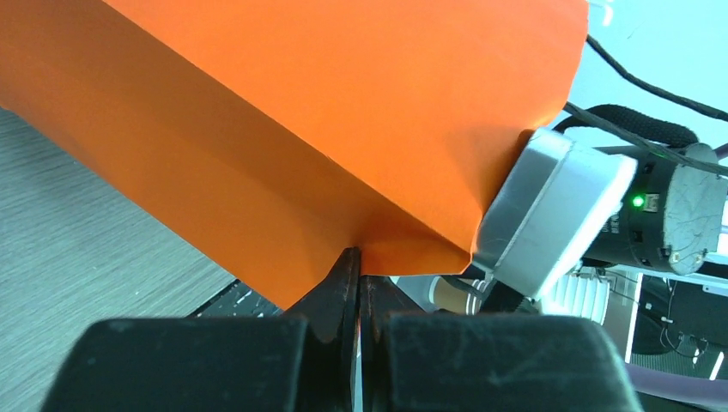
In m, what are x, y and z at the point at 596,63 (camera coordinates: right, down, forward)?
(0.412, -0.256, 0.651)

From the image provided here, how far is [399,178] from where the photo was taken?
97 millimetres

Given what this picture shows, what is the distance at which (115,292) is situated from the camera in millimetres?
277

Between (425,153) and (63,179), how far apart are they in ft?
0.84

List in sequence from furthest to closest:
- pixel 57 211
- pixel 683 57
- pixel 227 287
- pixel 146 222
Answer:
pixel 683 57 → pixel 227 287 → pixel 146 222 → pixel 57 211

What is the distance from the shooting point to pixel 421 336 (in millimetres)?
33

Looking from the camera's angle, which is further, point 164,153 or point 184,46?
point 164,153

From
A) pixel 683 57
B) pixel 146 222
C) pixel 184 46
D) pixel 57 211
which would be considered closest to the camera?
pixel 184 46

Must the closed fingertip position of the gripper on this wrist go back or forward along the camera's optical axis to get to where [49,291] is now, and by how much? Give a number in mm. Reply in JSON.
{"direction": "forward", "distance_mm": 92}

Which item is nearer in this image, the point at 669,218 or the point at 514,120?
the point at 514,120

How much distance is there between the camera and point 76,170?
24.6 cm

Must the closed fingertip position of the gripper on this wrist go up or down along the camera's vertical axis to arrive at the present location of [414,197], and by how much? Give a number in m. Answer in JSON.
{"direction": "up", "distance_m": 0.021}

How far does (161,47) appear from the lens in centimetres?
9.8

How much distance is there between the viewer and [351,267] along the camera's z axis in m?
0.11

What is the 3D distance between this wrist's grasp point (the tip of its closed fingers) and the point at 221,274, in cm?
25.3

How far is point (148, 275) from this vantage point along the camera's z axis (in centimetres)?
29.6

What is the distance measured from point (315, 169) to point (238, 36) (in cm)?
4.1

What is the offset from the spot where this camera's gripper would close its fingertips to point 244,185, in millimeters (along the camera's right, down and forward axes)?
(-37, -25, -27)

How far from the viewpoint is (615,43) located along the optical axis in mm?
623

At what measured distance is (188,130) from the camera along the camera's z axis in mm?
117

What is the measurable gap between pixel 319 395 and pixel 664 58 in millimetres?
787

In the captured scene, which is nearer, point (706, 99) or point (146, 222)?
point (146, 222)

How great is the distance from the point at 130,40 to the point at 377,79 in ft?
0.23

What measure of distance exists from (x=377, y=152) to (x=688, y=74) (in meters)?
0.74

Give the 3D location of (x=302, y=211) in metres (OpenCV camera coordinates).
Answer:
(-0.019, 0.001, 0.118)

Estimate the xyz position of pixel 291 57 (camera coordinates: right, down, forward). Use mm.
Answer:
(-19, -40, 99)
